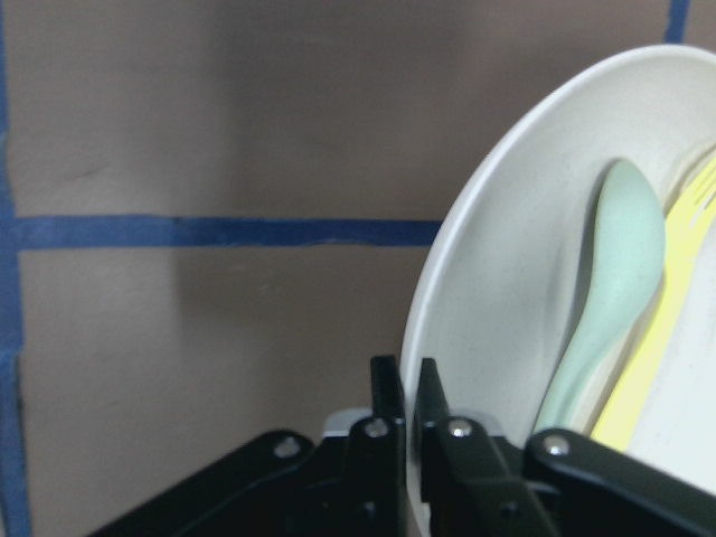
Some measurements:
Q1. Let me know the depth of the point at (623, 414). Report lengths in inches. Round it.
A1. Maybe 8 inches.

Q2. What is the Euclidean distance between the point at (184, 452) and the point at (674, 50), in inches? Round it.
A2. Best guess: 8 inches.

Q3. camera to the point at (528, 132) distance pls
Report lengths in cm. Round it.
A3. About 15 centimeters from the camera.

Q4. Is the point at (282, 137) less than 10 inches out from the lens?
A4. yes

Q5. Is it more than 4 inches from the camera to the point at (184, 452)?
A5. yes

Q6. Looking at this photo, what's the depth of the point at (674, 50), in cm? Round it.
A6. 16 centimeters or so.

